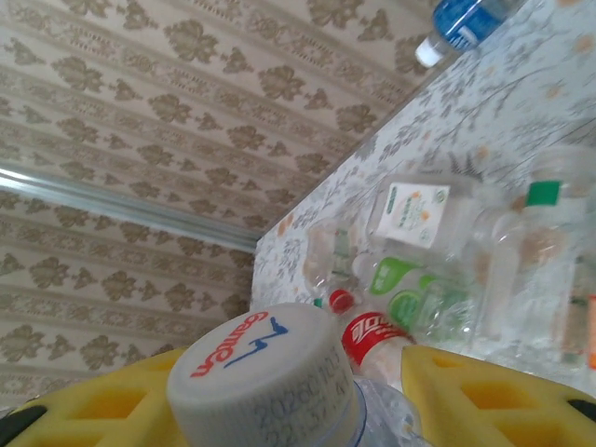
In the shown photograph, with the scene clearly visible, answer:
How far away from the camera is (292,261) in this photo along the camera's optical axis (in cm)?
71.7

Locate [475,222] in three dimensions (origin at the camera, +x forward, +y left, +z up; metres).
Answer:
(0.307, -0.148, 0.001)

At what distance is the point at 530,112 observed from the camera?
0.336 meters

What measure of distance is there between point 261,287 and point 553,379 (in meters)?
0.635

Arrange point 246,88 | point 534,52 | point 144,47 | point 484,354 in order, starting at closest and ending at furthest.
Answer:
point 484,354 → point 534,52 → point 144,47 → point 246,88

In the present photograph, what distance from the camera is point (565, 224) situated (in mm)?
243

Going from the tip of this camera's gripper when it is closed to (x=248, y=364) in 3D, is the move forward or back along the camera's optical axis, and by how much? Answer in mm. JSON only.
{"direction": "back", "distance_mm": 26}

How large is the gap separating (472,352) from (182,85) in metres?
0.520

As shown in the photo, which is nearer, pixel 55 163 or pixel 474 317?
pixel 474 317

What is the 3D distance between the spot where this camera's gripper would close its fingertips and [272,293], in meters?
0.684

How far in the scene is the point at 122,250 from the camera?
2.732ft

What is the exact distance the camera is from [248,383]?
0.061 m

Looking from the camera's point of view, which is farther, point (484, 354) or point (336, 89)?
point (336, 89)

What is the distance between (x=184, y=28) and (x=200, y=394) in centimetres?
51.2

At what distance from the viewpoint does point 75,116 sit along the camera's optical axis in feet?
2.044

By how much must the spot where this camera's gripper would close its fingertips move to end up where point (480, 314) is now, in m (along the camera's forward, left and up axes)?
(0.181, -0.136, -0.034)

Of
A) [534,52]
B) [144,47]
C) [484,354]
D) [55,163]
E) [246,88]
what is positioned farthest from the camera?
[55,163]

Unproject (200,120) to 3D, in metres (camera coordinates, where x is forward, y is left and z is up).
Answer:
(0.619, 0.171, 0.175)

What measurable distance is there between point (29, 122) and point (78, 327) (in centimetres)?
40.4

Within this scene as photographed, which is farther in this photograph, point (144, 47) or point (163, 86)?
point (163, 86)

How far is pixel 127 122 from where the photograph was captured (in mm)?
630

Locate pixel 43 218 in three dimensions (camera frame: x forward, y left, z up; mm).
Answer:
(779, 558, 10)

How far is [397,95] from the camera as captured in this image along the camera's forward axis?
54.6 centimetres

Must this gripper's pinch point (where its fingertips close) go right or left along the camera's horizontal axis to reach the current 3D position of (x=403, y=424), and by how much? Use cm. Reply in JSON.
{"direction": "right", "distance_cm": 2.2}

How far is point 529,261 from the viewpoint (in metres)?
0.263

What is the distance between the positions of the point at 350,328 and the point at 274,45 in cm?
37.5

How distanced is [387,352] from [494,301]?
0.122 metres
